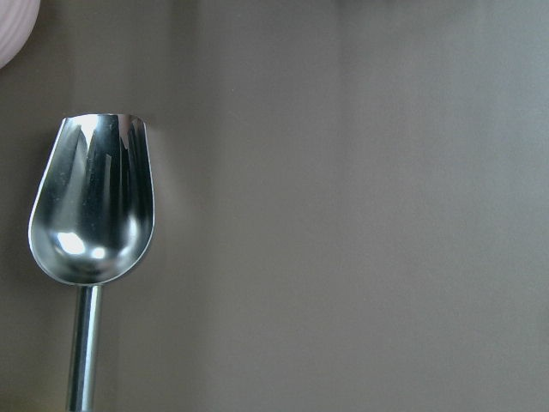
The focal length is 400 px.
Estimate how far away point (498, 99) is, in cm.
36.1
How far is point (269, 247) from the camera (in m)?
0.355
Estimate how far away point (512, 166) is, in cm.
36.0
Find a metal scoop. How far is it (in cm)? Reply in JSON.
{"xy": [92, 216], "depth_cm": 33.1}
